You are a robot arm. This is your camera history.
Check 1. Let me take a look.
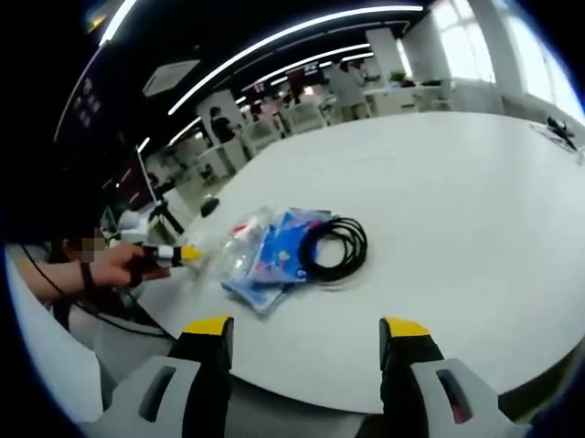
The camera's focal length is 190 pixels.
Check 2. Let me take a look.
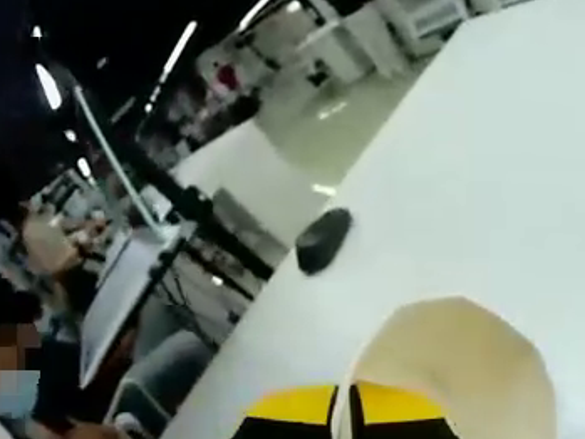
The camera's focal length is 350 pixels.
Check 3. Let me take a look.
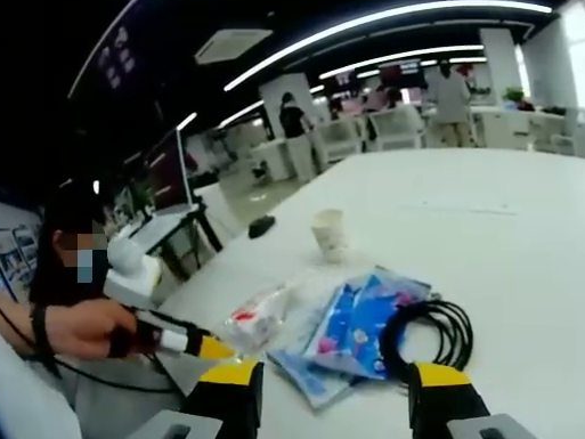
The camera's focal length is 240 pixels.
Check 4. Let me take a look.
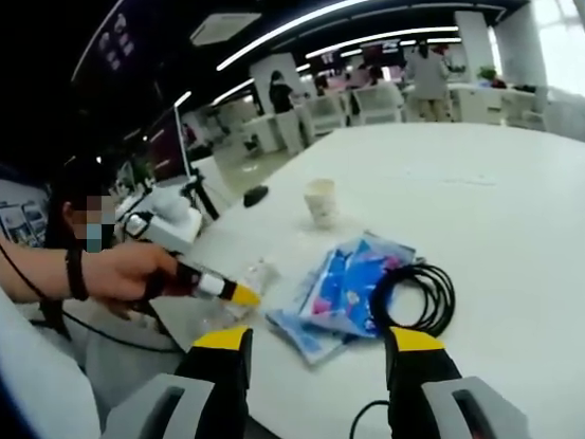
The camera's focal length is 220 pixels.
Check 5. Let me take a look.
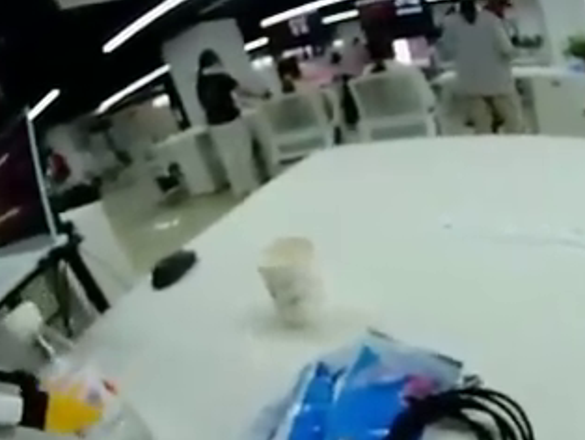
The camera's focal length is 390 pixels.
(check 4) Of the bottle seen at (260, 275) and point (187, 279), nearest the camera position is point (187, 279).
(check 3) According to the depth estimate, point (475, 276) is 0.9 ft from the camera.
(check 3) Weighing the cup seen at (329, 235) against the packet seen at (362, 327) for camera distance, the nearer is the packet.
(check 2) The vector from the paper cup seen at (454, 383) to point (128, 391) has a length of 3.9 ft.
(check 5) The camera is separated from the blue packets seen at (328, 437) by 0.8 ft.
